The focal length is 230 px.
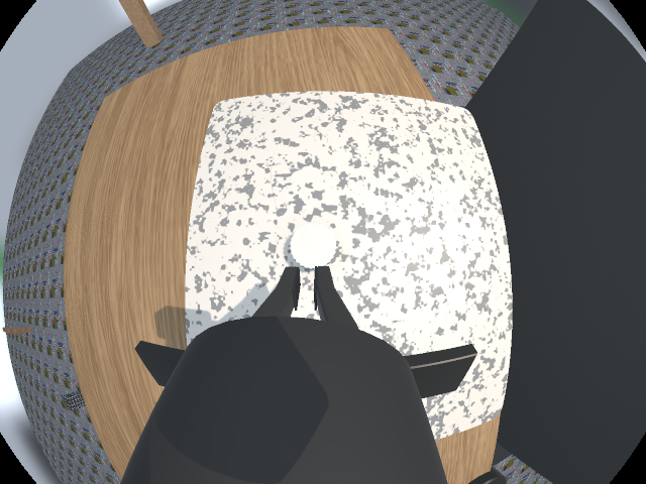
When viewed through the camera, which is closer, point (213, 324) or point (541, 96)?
point (213, 324)

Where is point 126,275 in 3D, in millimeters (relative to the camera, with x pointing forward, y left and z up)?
(200, 226, -39)

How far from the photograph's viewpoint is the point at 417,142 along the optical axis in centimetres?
23.4

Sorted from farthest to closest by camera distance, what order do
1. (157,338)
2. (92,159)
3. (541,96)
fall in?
(541,96) > (92,159) > (157,338)

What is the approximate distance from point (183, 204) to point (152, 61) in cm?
259.7

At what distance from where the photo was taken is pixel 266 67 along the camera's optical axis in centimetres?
25.9

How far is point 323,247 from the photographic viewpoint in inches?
7.64

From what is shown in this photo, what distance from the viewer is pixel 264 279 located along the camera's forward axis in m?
0.203

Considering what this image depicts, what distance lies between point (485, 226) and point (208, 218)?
0.294m

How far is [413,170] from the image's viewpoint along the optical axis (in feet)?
0.741

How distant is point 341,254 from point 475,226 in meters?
0.152

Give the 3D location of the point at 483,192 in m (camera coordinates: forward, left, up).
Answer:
(0.224, -0.188, 0.058)

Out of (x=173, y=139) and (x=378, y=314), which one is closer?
(x=378, y=314)

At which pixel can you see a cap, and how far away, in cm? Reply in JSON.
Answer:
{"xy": [313, 246], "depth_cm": 19.4}

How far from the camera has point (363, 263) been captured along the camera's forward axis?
20.7cm

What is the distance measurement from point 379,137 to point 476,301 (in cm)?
20.5

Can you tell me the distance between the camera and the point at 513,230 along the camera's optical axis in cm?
46.3

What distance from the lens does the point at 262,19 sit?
143.8cm
